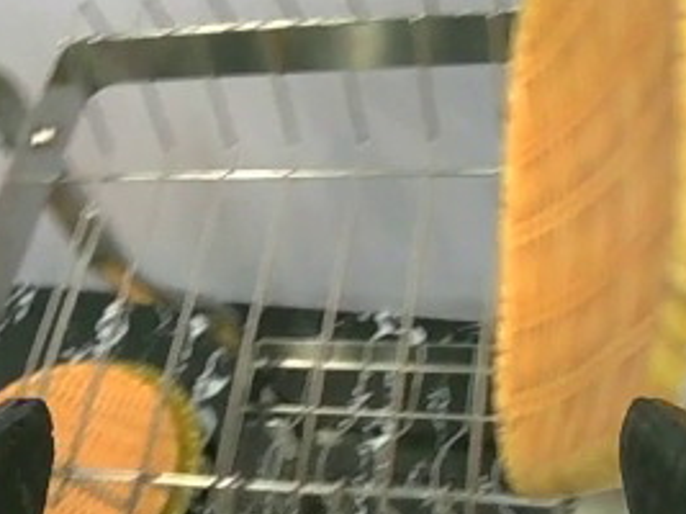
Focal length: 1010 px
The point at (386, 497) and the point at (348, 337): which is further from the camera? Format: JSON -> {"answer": "point at (348, 337)"}
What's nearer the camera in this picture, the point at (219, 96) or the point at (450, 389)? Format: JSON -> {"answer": "point at (219, 96)"}
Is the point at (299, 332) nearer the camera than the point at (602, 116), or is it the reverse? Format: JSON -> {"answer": "point at (602, 116)"}
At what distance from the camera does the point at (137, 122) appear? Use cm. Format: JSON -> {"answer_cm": 65.5}
